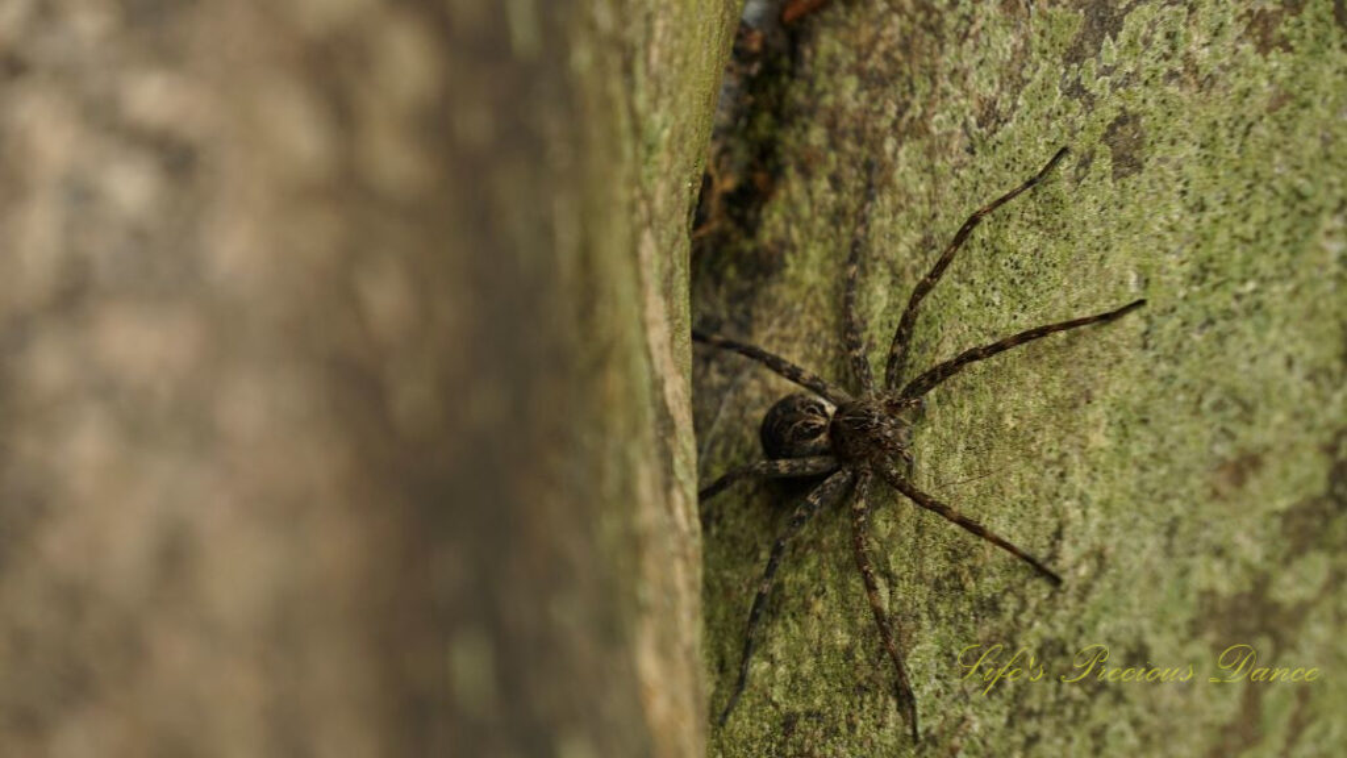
Prompt: How wide is the spider at pixel 866,434 from the gripper's point of view?
Response: Best guess: 52 millimetres.

Prompt: Looking at this picture, how long is the spider at pixel 866,434?
Response: Somewhere around 78 millimetres.

Prompt: How far into the scene is the spider at pixel 866,434, counting from the camera?
Response: Roughly 163 millimetres.

